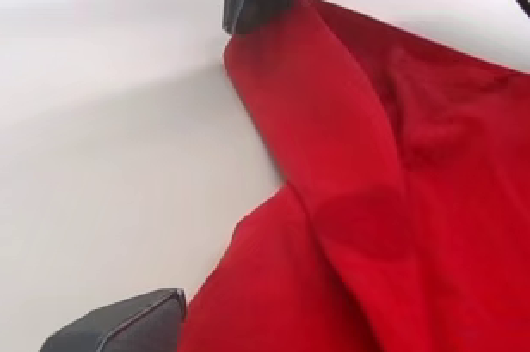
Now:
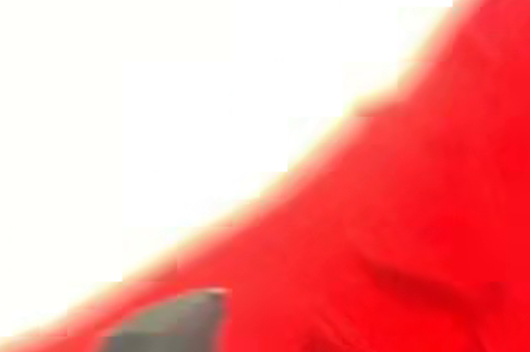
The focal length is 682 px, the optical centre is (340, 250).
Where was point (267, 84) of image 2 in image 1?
[112, 220]
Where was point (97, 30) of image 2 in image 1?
out of view
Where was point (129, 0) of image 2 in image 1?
out of view
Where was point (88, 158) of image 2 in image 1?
out of view
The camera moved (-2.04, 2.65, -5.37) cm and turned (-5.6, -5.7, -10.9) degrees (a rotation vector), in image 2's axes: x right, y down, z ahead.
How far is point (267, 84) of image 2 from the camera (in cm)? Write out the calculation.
Match in image 1: (112, 220)
Lens distortion: small
With the camera's turn undone = (112, 220) rotated by (5.6, 5.7, 10.9) degrees = (198, 119)
Shift in x = 198 − 267 = -69 px
Pixels from centre = 198 − 340 = -142 px
Depth = (focal length × move right − pixels from centre × move ahead) ÷ shift = (682 × (-2.04) − (-142) × (-5.37)) ÷ (-69) = (-1391.28 − 762.54) ÷ (-69) = -2153.82 ÷ (-69) = 31.2 cm
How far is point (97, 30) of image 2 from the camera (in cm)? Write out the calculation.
Match in image 1: out of view, so can't triangulate
Depth ≈ 32.6 cm
